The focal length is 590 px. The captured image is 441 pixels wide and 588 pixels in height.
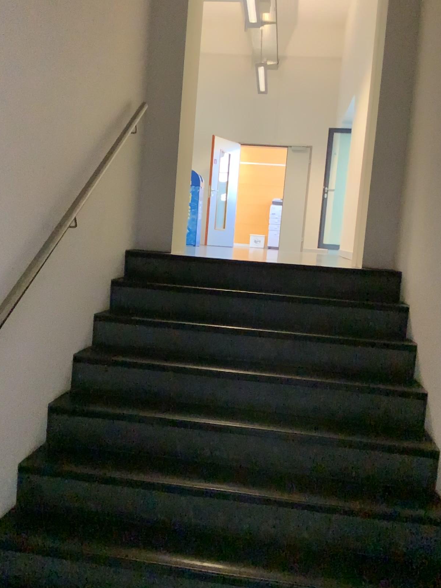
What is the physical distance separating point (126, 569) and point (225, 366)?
3.64 ft

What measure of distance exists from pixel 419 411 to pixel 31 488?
5.49ft

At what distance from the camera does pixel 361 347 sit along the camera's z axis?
3.04 meters

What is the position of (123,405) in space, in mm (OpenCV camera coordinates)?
(-447, 512, 2703)

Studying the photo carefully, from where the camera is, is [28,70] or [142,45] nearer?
[28,70]

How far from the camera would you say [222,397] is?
2.75 metres

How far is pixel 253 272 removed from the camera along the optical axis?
353cm

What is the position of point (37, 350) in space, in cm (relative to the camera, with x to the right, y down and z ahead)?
(-75, 23, 239)

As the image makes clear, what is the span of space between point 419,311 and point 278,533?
130 cm

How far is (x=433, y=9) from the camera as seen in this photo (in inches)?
115

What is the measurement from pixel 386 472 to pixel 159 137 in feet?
8.23

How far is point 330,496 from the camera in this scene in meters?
2.30

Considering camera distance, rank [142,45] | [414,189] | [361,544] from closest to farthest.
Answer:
[361,544] < [414,189] < [142,45]

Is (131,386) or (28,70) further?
(131,386)

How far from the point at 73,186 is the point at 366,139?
6.56 feet

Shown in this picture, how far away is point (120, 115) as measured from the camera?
3.15 metres

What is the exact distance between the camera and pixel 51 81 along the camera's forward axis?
7.42 ft

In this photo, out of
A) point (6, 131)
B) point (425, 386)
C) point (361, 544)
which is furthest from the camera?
point (425, 386)

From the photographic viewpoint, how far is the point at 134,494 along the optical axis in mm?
2307

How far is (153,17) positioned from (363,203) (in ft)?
5.78

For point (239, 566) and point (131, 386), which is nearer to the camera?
point (239, 566)

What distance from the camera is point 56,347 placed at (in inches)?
103

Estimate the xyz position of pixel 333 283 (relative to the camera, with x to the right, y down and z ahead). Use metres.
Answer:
(0.65, -0.06, 3.39)
